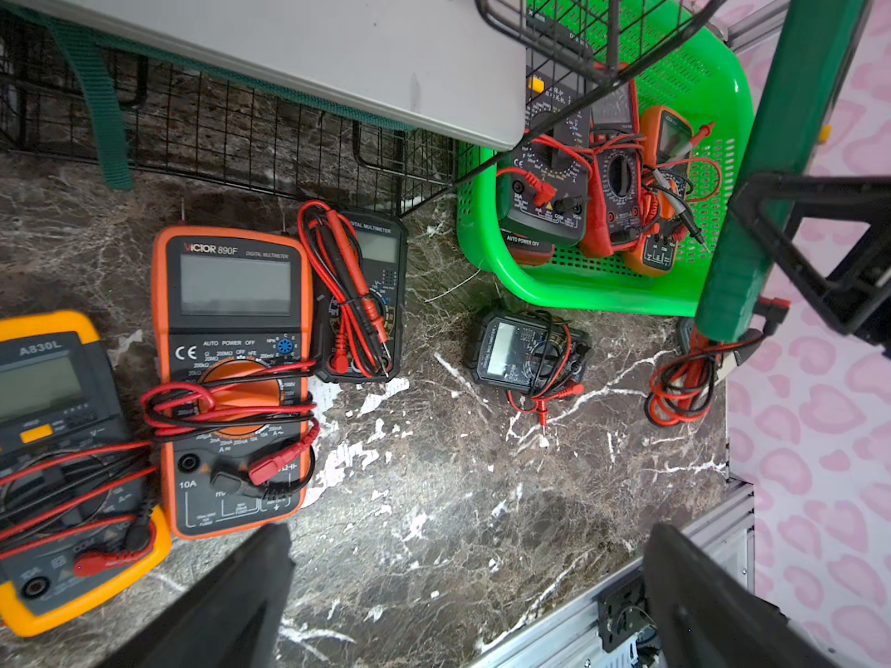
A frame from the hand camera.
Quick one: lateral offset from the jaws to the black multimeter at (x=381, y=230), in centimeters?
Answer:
6.4 centimeters left
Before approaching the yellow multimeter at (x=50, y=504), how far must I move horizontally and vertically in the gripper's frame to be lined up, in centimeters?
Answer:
20.2 centimeters left and 6.4 centimeters down
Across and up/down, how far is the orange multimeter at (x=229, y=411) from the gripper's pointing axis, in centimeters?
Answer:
13.2 centimeters left and 4.2 centimeters down
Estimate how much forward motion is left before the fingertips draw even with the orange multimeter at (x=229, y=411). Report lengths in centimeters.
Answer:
10.5 centimeters
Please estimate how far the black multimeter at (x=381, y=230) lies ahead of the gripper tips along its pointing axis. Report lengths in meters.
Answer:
0.219 meters
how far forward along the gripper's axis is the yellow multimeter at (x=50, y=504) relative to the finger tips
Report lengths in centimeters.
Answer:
6.4 centimeters
